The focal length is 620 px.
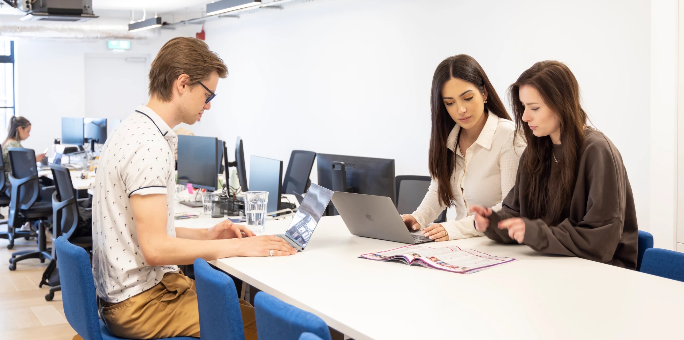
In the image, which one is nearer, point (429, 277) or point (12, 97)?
point (429, 277)

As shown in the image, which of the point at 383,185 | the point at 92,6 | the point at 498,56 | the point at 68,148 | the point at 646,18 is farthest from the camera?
the point at 92,6

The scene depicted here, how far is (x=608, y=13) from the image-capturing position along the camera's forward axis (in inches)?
172

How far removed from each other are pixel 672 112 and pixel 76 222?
3.89 meters

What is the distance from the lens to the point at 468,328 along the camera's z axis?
1.40 metres

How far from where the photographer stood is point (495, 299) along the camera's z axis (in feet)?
5.27

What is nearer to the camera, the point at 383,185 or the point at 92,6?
the point at 383,185

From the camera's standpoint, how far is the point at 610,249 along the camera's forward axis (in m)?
2.01

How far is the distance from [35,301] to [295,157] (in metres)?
2.39

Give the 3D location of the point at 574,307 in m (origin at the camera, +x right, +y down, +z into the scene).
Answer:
(0.57, 0.34, 1.54)

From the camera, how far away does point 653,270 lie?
207 cm

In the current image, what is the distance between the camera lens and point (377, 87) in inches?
260

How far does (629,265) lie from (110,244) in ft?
5.67

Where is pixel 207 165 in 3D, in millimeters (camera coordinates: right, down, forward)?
(-882, -29, 4056)

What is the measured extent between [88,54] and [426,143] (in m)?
6.69

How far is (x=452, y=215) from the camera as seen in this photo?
5787 millimetres

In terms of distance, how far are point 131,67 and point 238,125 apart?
2.62m

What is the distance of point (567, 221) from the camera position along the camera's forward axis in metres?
2.04

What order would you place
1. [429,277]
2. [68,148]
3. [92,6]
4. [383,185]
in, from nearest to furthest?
[429,277] < [383,185] < [68,148] < [92,6]

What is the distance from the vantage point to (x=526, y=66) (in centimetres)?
497

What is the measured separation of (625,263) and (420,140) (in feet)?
13.0

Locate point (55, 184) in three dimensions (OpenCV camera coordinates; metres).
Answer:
(-2.16, 0.11, 4.67)

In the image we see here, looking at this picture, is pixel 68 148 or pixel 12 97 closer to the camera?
pixel 68 148
